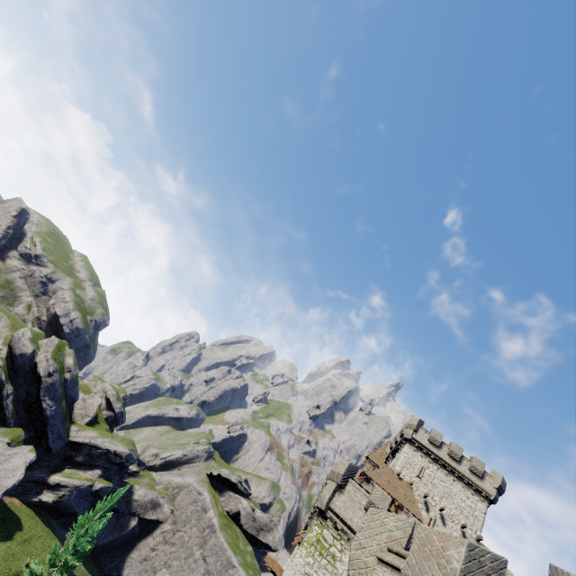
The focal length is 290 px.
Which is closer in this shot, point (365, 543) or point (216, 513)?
point (365, 543)

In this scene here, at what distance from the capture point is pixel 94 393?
56.1m

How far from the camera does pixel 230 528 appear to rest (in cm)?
5275

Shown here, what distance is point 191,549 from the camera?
47719 millimetres

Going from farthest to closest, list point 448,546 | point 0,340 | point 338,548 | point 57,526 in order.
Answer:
point 57,526 → point 0,340 → point 338,548 → point 448,546

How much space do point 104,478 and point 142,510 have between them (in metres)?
11.1

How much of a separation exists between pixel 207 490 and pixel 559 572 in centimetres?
6401

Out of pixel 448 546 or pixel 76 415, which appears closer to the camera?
pixel 448 546

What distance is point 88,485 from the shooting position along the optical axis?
1716 inches

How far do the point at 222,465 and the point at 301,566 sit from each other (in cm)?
6521

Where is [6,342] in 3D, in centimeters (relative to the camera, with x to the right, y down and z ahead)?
(-4242, 821, 4344)

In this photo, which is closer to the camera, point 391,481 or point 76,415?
point 391,481

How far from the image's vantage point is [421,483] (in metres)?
34.0

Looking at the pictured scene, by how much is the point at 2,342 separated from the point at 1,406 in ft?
30.0

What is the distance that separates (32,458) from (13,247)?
50.8 meters

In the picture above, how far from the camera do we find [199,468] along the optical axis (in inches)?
2731

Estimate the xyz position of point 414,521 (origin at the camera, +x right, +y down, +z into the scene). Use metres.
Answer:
(3.79, 6.99, 8.62)

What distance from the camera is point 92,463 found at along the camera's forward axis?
45.7m

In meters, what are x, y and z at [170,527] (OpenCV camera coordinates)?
(-21.00, 42.89, 51.50)

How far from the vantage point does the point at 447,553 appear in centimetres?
648

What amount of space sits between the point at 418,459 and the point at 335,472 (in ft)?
61.4

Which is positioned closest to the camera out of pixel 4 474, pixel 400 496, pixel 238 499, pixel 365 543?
pixel 365 543

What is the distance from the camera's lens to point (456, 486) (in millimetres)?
33938
